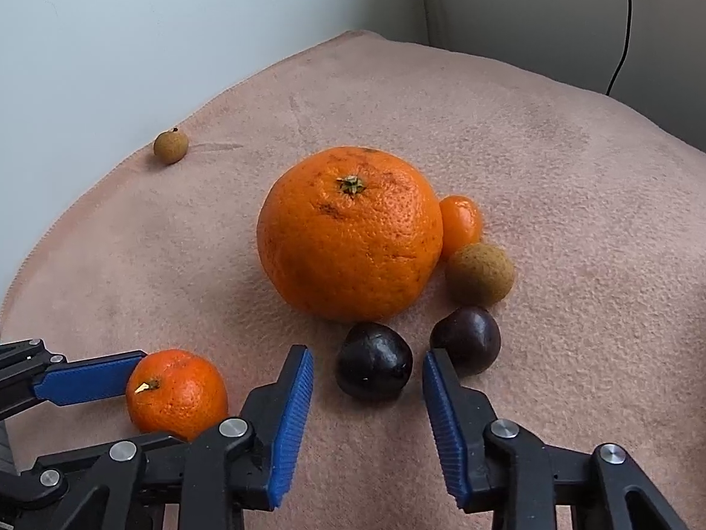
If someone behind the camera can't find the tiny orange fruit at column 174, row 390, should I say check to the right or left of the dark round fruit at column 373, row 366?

Left.

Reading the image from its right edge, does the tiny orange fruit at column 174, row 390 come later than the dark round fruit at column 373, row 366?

Yes.

